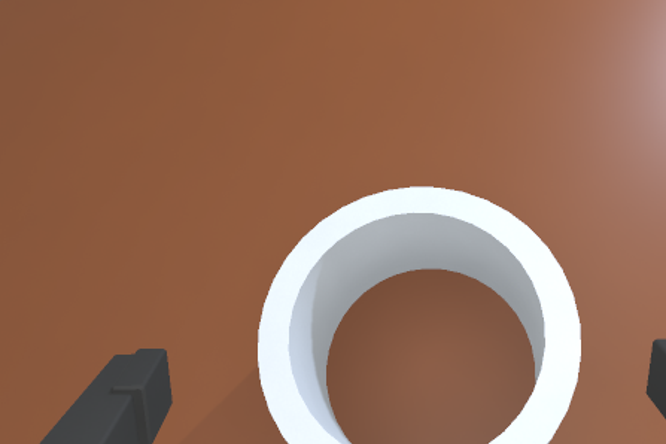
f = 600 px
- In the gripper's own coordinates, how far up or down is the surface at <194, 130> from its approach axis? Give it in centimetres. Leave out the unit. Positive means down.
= -2.1
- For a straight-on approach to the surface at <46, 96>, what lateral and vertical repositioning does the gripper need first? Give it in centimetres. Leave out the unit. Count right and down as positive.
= -17.9, -3.4
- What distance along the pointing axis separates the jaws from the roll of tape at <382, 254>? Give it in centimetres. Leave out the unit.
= 9.0
